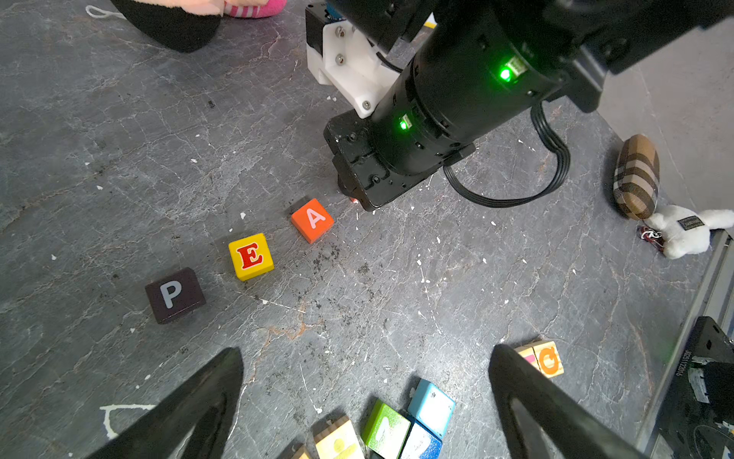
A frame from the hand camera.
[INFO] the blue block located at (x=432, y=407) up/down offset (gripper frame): down: 14.1 centimeters
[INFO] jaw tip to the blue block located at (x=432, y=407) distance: 16.4 centimeters
